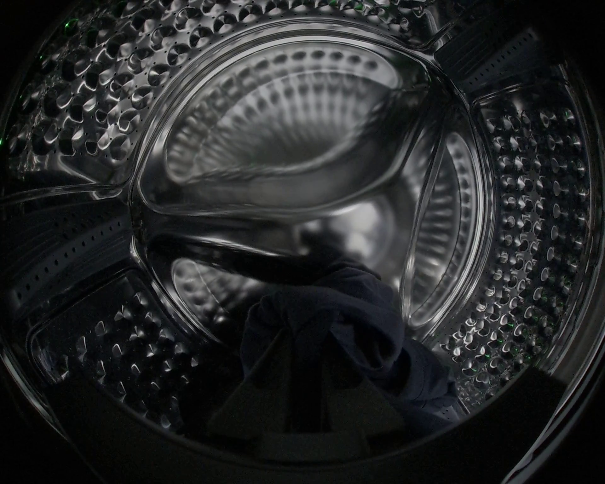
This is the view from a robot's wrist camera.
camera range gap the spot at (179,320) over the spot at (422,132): 2.3in.
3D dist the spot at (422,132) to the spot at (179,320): 14.5in.
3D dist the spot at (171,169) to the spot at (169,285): 5.7in.
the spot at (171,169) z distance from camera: 5.5in.
